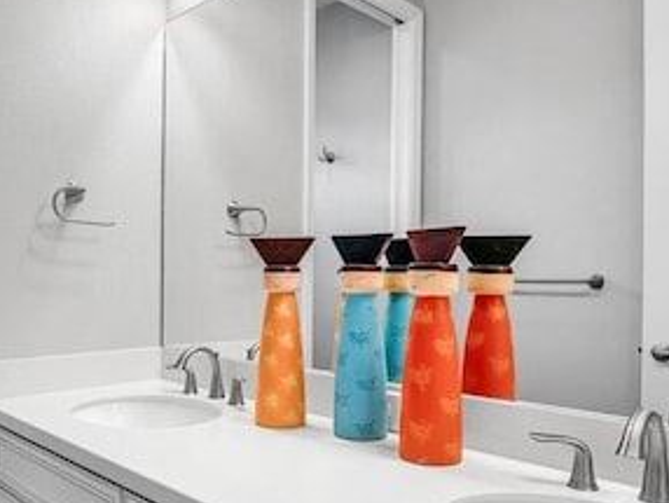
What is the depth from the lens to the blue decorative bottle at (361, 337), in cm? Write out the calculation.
Edges: (361, 233), (361, 441)
Real size across the line of sight ≈ 40.0 cm
Size in pixels = 441 - 233 = 208 px
Focal length ≈ 650 px
Depth = focal length * real size / size in pixels = 650 * 40.0 / 208 = 125.0 cm
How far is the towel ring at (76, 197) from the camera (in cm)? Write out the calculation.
Edges: (53, 215), (115, 222)
Real size across the line of sight ≈ 17.4 cm
Size in pixels = sqrt((115 - 53)^2 + (222 - 215)^2) = 62 px
Depth = focal length * real size / size in pixels = 650 * 17.4 / 62 = 182.4 cm
